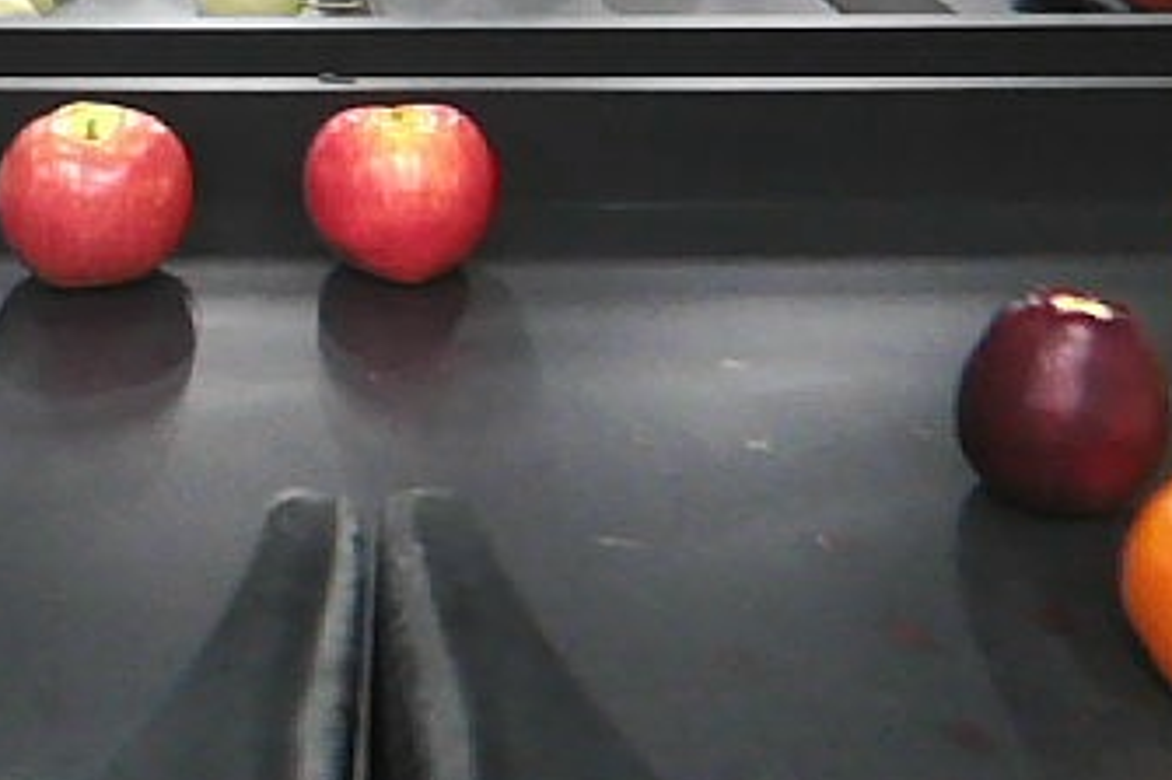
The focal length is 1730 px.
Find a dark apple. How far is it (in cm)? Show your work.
Location: (1061, 386)
Opposite edges: (1061, 292), (1061, 512)
Size in the image = 512 - 292 = 220 px
Actual size: about 8.2 cm
Depth = focal length * actual size / size in the image = 1730 * 8.2 / 220 = 64.5 cm
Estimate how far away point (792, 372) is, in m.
0.78
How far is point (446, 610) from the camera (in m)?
0.10
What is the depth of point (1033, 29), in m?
1.06
